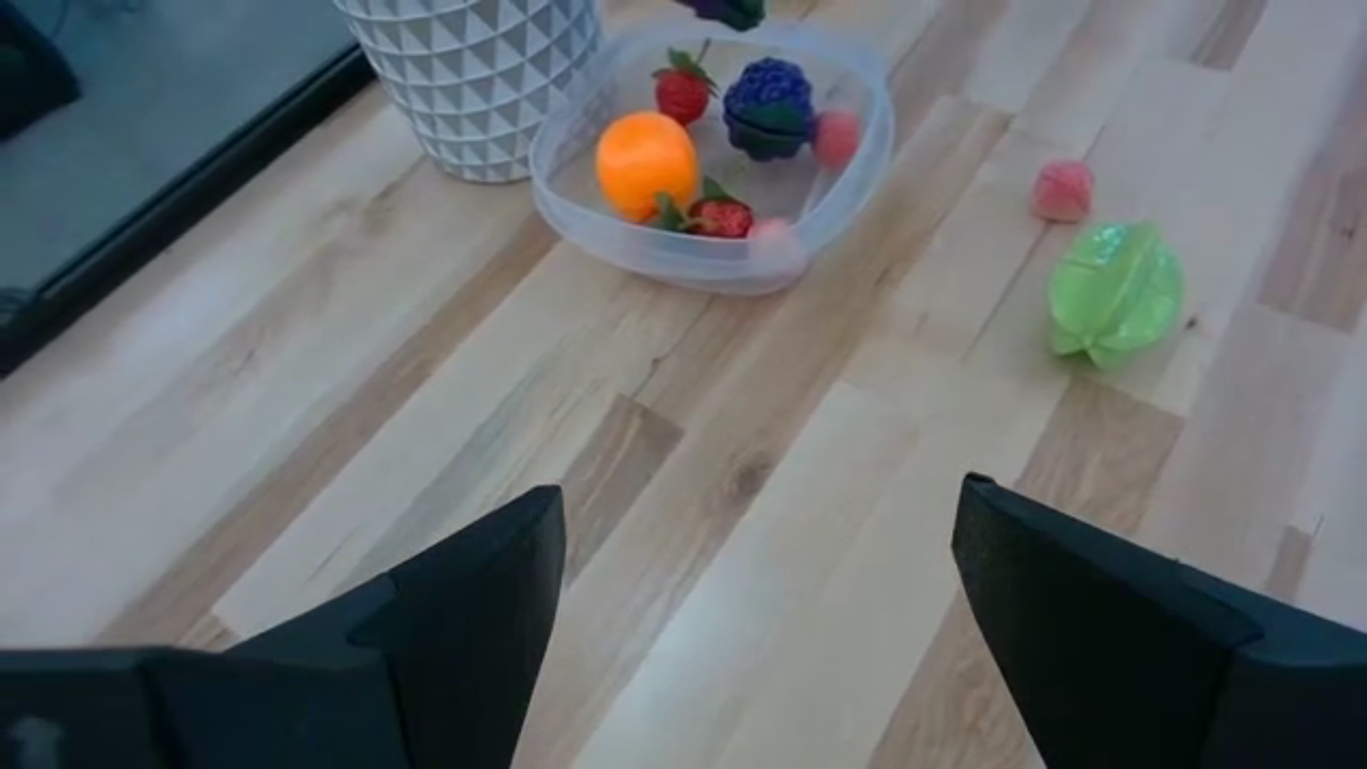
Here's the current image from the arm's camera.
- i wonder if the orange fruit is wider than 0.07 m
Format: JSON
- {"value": false}
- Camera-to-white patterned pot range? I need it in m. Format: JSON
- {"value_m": 0.35}
